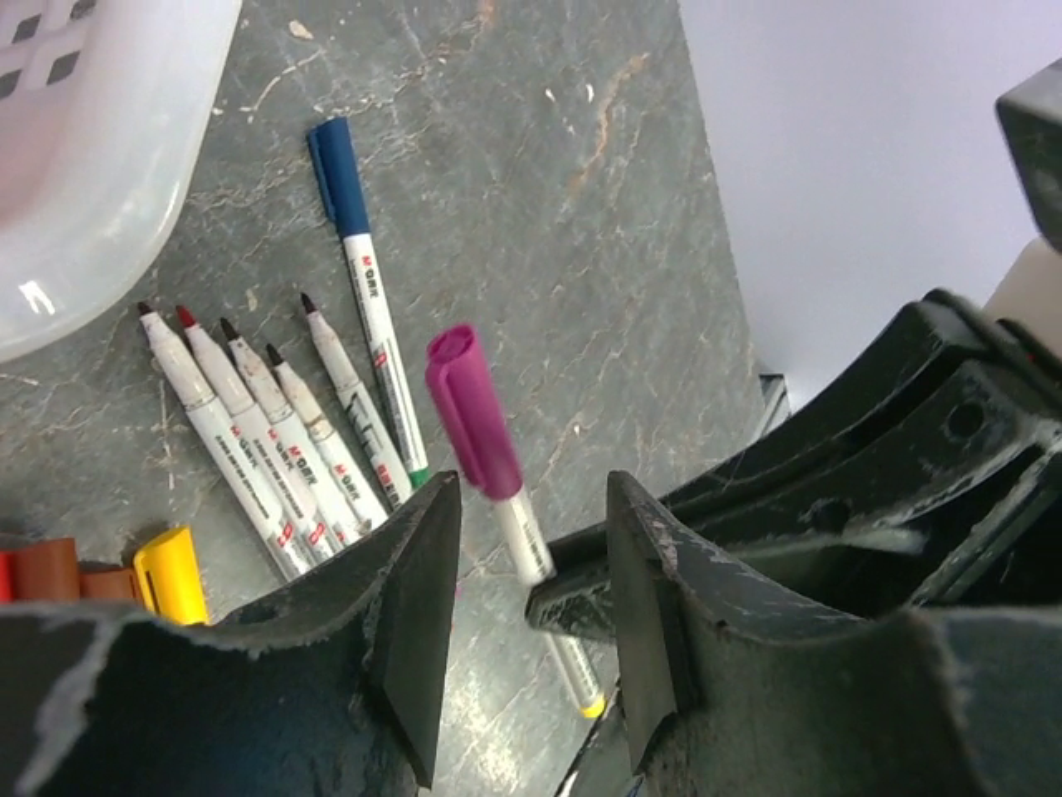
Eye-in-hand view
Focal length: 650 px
Looking at the white basket and the purple cap at (458, 372), the camera sits closer to the white basket.
The purple cap at (458, 372) has a width of thirteen millimetres.
At full length, the purple cap at (458, 372) measures close to forty-one millimetres.
From the viewpoint of this photo, the yellow cap at (168, 572) is one hundred seventy-seven millimetres away.
